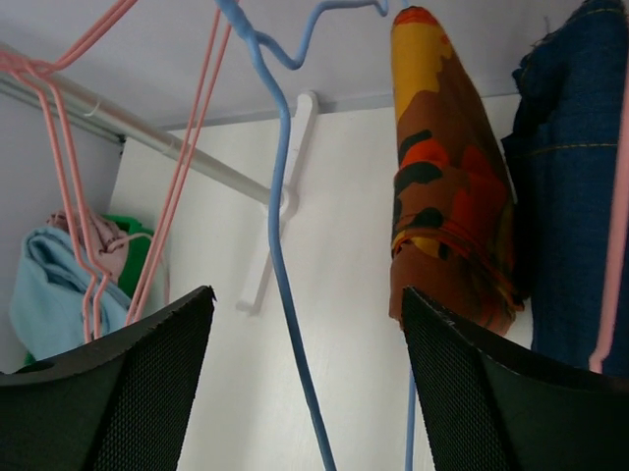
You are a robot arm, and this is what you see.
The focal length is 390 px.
I'm checking: the spot at (337, 155) further than 40 inches from the camera?
1: Yes
2: No
2

Please tell me the depth of the spot at (379, 253) as seen from the camera.
1: 31 inches
2: 48 inches
3: 21 inches
4: 14 inches
3

Which one's nearer, the spot at (472, 36) or the spot at (127, 288)?
1: the spot at (127, 288)
2: the spot at (472, 36)
2

Answer this for the image: the spot at (511, 444) closer to the camera than the spot at (209, 226)?
1: No
2: Yes
2

I'd like the distance from the camera to the spot at (590, 20).
1: 8 inches
2: 13 inches
3: 23 inches
1

